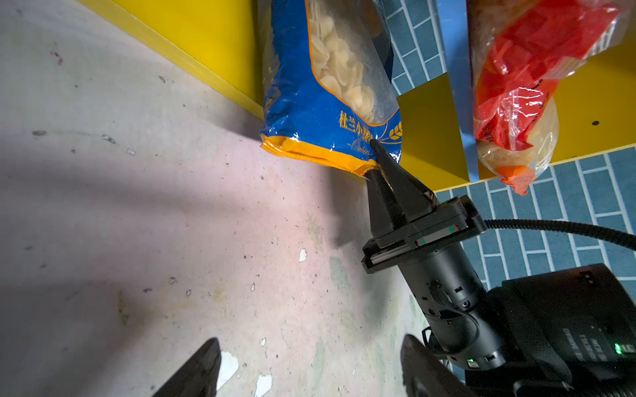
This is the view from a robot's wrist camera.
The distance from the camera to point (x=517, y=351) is 16.8cm.
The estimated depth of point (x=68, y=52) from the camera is 10.0cm.
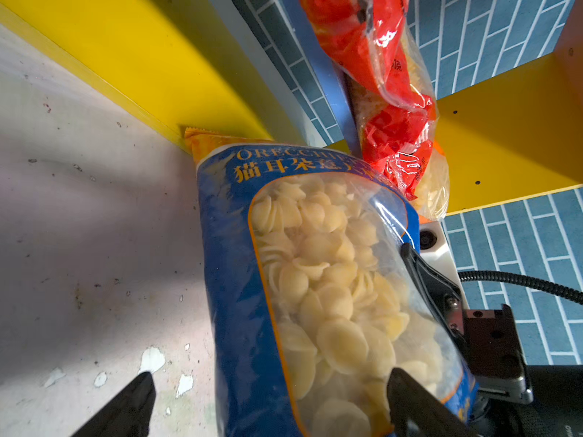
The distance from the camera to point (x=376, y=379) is 9.3cm.
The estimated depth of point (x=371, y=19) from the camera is 11.7cm.
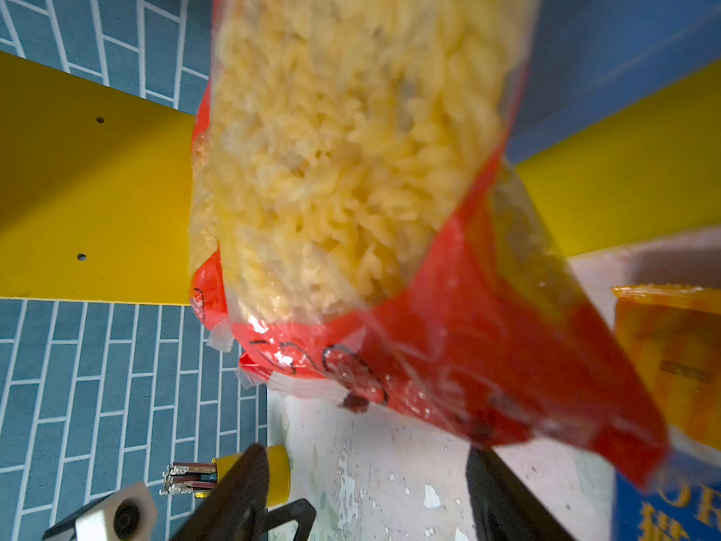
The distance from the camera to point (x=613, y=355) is 5.7cm.
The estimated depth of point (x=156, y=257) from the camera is 30.3cm.
